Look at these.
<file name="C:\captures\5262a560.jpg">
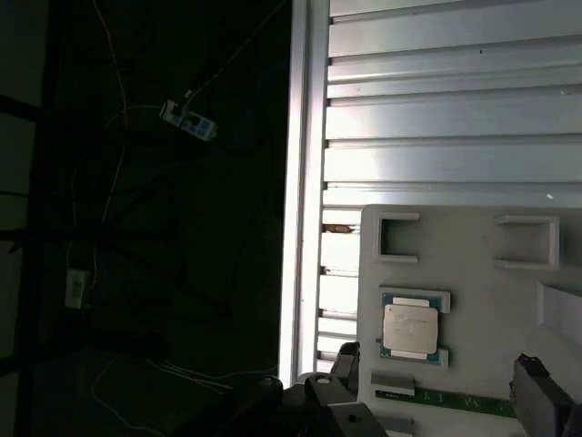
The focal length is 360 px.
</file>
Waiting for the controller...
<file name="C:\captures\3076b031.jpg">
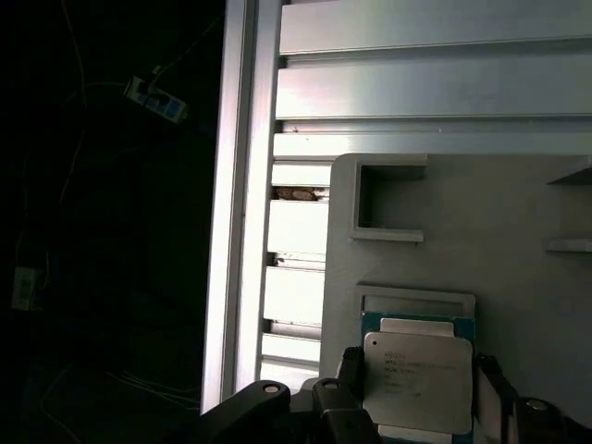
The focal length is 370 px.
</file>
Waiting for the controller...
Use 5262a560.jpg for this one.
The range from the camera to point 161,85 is 131 centimetres.
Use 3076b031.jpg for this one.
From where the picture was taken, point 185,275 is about 111 centimetres away.
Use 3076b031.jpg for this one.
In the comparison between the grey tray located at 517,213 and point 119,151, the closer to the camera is the grey tray located at 517,213.
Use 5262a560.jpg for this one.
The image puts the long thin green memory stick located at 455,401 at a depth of 28 centimetres.
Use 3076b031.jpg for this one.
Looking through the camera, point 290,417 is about 11 centimetres away.
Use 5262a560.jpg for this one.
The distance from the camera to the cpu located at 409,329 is 29 centimetres.
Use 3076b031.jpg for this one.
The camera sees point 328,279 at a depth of 20 centimetres.
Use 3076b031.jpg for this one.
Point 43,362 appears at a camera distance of 123 centimetres.
